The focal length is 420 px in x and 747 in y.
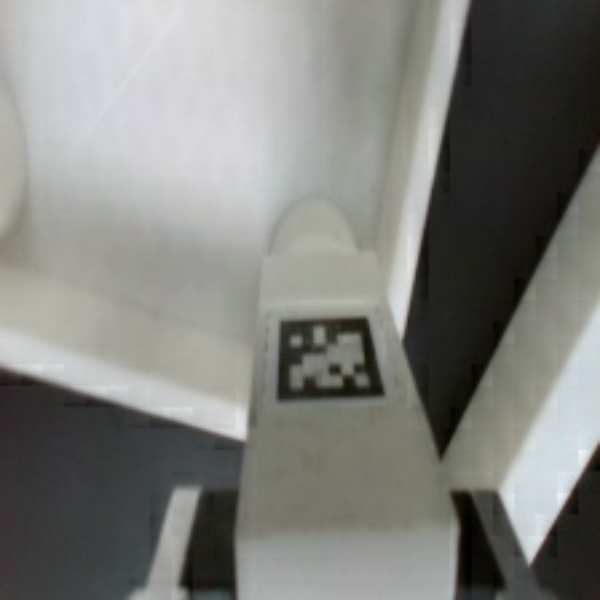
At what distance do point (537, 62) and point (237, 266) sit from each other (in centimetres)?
10.8

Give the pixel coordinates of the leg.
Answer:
[328,376]

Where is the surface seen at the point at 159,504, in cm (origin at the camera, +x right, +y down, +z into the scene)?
(-5.8, 4.7, 17.0)

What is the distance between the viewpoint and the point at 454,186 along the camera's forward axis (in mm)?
148

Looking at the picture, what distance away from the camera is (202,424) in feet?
0.448

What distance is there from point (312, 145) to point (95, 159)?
72 millimetres

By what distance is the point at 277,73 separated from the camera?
137 mm

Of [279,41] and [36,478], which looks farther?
[36,478]

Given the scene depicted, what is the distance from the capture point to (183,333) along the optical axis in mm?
152

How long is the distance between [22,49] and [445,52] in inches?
5.10

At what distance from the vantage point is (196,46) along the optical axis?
0.135 m

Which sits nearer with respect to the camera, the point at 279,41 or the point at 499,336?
the point at 279,41

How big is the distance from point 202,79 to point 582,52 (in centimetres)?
12.6

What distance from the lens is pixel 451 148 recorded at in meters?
0.146

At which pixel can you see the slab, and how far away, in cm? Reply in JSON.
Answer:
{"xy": [162, 229], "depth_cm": 14.6}

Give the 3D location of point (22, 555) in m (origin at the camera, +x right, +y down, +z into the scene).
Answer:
(-0.115, 0.060, 0.173)

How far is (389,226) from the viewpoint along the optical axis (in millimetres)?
136

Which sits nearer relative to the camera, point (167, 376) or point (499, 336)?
point (167, 376)

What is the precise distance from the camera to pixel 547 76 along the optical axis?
14.2 centimetres
